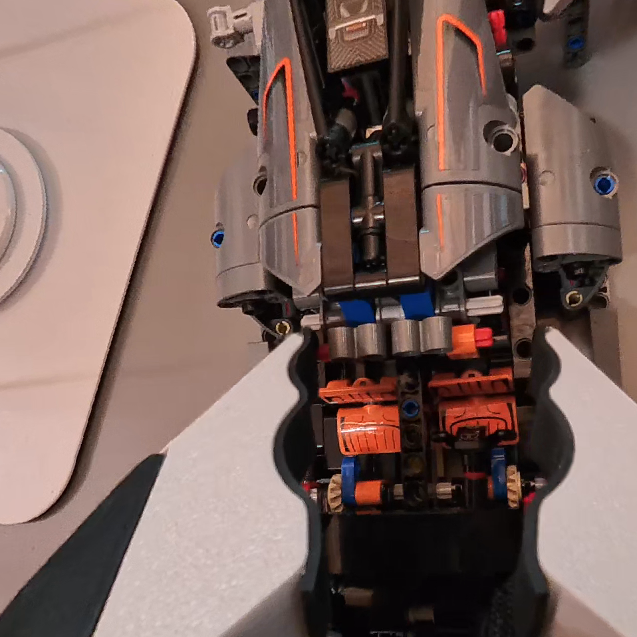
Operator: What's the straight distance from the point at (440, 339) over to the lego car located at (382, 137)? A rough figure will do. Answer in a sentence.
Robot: A straight line from the point at (440, 339) to the lego car located at (382, 137) would be 5 cm long.
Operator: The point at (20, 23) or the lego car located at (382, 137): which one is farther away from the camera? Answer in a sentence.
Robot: Of the two, the point at (20, 23) and the lego car located at (382, 137), the farther is the point at (20, 23).
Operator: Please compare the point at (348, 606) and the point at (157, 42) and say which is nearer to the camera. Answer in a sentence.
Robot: Of the point at (348, 606) and the point at (157, 42), the lower depth value goes to the point at (348, 606).
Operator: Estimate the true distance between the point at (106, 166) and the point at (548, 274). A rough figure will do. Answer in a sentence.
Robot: The 3D distance between the point at (106, 166) and the point at (548, 274) comes to 19 cm.
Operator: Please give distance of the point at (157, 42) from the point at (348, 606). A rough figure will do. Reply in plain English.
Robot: Straight-line distance, the point at (157, 42) to the point at (348, 606): 23 cm.
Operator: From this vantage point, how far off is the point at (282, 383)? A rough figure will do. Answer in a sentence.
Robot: Seen from the camera, the point at (282, 383) lies at a depth of 11 cm.
